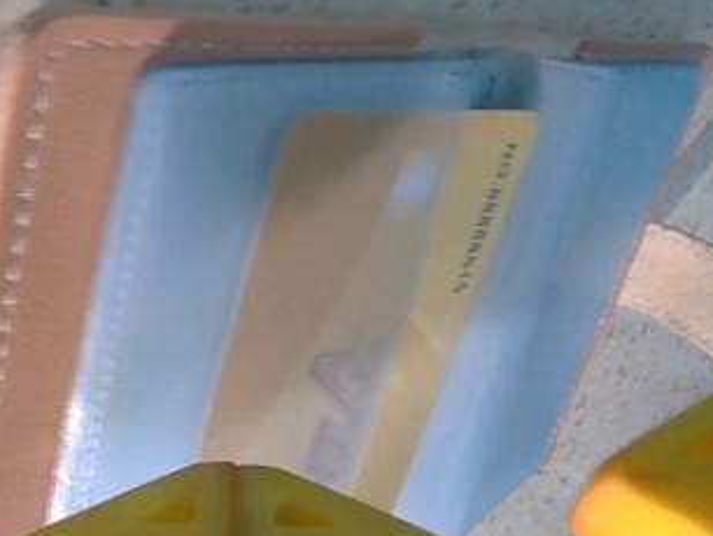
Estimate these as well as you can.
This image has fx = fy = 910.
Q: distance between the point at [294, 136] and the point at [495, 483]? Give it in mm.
Looks like 130 millimetres.
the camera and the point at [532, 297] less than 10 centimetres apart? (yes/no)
No
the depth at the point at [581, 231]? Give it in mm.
Roughly 180 millimetres.
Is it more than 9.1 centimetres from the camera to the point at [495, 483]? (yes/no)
Yes
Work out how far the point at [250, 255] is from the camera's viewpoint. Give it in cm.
Approximately 10.6 centimetres.
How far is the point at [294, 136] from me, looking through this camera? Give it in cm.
Roughly 10.4 centimetres from the viewpoint.
